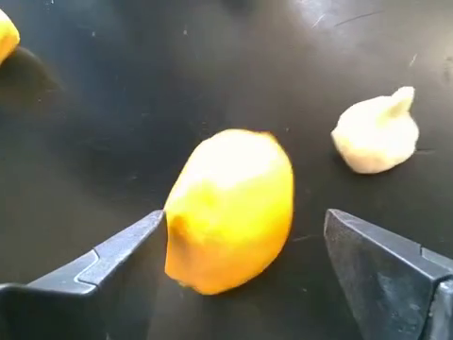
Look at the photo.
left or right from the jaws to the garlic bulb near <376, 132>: right
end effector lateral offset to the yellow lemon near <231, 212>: 7 mm left
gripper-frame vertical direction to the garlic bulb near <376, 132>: up
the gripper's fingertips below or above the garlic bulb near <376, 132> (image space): below
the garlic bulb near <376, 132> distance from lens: 130 mm
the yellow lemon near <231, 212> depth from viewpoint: 109 mm
